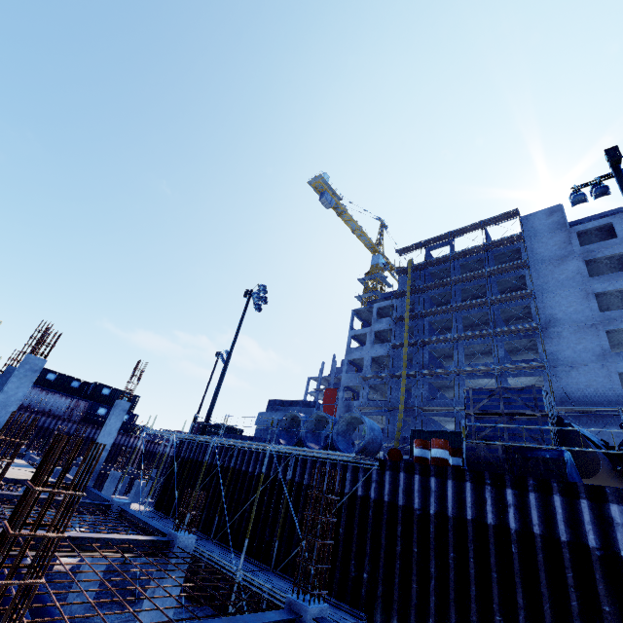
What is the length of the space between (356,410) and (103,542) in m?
35.2

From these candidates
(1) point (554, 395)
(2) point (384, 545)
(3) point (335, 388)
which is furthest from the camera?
(3) point (335, 388)

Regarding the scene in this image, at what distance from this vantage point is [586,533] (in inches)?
273

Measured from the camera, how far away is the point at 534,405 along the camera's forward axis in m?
9.38

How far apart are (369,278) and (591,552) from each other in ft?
202

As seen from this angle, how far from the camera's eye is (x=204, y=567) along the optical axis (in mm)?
13453

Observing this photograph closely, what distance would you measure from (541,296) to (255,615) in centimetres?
3774

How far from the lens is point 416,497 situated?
9445 mm

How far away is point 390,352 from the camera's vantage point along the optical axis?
136ft

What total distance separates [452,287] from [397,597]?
36.8m

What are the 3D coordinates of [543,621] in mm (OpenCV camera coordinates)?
(5019, 6703, 6734)

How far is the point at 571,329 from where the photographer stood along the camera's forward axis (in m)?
29.5

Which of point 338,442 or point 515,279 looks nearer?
point 338,442

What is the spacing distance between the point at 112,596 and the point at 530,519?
1585 centimetres

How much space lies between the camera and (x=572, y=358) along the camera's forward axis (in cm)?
2836

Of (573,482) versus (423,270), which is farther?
(423,270)

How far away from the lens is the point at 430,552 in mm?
8562

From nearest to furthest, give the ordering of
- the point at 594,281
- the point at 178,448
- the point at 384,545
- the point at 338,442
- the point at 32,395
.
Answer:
the point at 384,545, the point at 338,442, the point at 178,448, the point at 594,281, the point at 32,395

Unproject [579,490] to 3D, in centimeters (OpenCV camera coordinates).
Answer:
(630, 420, 732)

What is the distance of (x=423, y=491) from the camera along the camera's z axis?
9.52 metres

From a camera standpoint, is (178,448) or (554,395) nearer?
(178,448)

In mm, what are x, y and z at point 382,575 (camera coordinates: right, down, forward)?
(2046, 7662, 9031)

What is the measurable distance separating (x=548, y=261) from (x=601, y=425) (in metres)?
17.4
